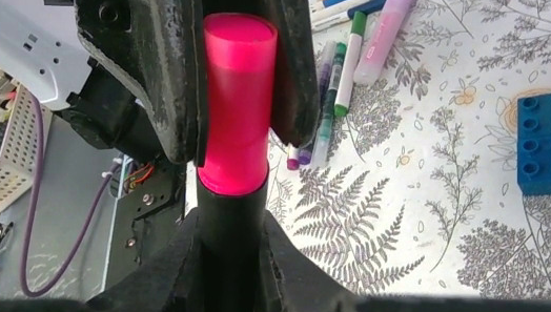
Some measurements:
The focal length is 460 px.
The range from the camera to the surface at (x=347, y=61) is 0.447m.
Straight-line distance, the surface at (x=34, y=287) to the surface at (x=347, y=61): 0.524m.
The surface at (x=34, y=287) has a depth from the camera of 0.613m.
Out of the surface at (x=14, y=195) and the surface at (x=122, y=158), the one further from the camera is the surface at (x=14, y=195).
The estimated depth of the surface at (x=536, y=42) from the camera is 0.353m.
